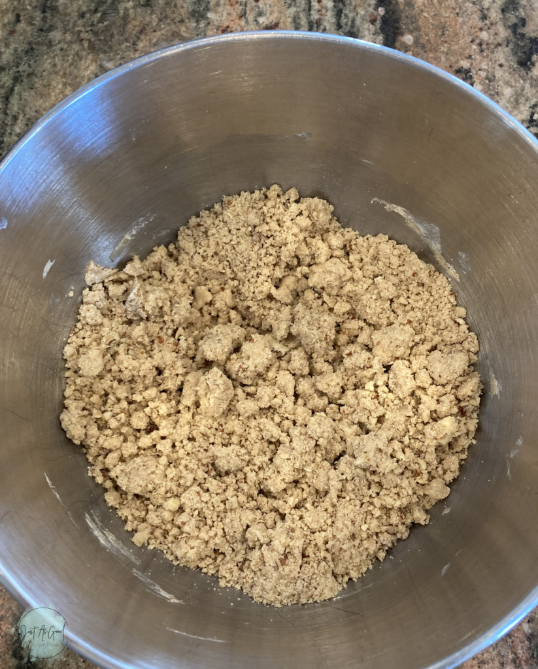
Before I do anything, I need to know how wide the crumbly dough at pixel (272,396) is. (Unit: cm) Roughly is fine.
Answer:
The crumbly dough at pixel (272,396): about 16 centimeters.
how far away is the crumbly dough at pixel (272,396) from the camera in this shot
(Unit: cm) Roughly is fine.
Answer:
Depth: 29 centimeters.
